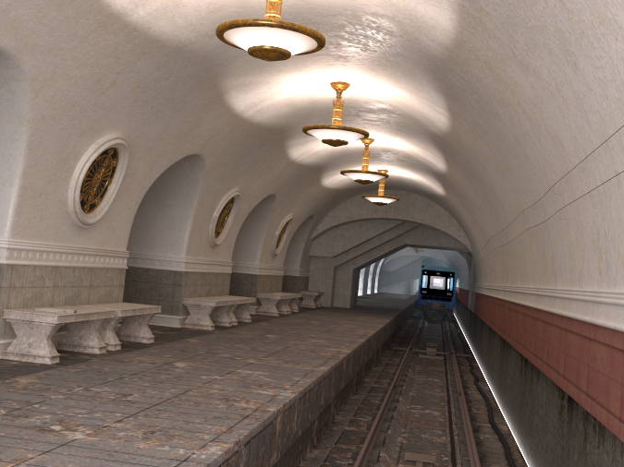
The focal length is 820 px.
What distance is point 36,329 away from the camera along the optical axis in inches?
332

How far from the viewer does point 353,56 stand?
10575mm

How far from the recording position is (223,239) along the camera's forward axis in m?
16.3

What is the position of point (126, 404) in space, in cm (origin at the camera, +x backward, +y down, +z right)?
(-652, 135, -147)

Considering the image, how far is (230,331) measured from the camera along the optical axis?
14.4 meters

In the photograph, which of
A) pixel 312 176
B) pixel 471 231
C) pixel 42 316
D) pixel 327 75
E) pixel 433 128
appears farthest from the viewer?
pixel 471 231

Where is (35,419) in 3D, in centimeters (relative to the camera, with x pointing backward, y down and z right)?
(-565, 128, -190)

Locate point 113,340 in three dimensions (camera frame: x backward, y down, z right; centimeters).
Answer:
(-1005, 130, -243)

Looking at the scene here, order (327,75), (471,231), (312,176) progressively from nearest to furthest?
1. (327,75)
2. (312,176)
3. (471,231)

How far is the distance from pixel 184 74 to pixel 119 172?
155 centimetres

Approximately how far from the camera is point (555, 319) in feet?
27.8

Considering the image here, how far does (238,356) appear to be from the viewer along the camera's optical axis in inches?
417

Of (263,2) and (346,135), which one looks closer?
(263,2)

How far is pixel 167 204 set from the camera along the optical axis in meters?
14.3

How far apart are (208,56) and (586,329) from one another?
5555 millimetres

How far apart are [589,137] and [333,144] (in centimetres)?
657

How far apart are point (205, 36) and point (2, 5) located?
3009 mm

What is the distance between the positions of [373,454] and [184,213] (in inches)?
238

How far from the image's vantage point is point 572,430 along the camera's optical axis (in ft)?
24.9

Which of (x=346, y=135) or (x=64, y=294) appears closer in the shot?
(x=64, y=294)

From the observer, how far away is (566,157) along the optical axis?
6801mm

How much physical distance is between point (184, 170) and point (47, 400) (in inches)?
302

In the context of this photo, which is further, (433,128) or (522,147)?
(433,128)
